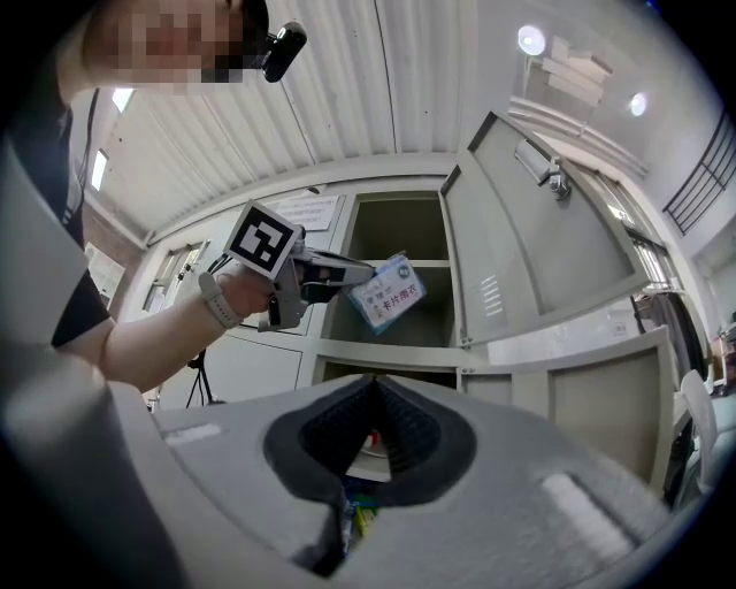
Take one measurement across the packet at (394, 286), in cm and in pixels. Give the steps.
Real size ≈ 11.4 cm
Opposite edges: (361, 315), (414, 271)
Apparent size = sqrt((414 - 361)^2 + (315 - 271)^2) = 69 px
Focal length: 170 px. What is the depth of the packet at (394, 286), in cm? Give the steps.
Depth = focal length * real size / apparent size = 170 * 11.4 / 69 = 28.1 cm
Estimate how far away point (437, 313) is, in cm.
69.2
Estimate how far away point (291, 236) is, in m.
0.166
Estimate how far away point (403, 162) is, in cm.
116.6
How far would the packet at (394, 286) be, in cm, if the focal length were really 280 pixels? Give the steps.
Depth = focal length * real size / apparent size = 280 * 11.4 / 69 = 46.3 cm
